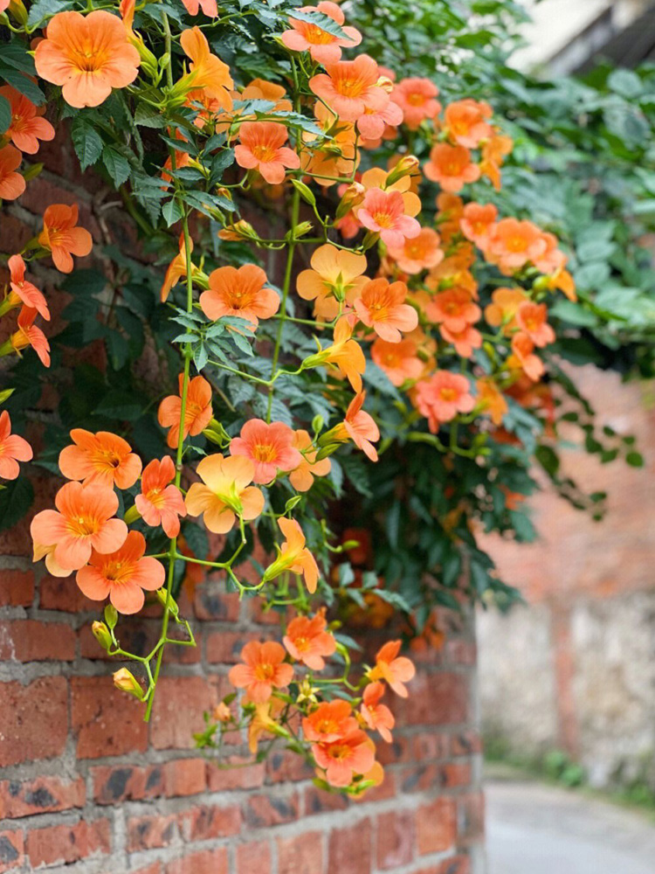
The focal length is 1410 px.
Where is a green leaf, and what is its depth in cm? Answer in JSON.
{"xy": [86, 142], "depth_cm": 103.1}
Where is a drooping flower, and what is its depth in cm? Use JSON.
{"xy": [86, 56], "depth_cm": 97.2}
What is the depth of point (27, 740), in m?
1.162
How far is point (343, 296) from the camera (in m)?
1.118
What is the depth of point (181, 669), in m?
1.339
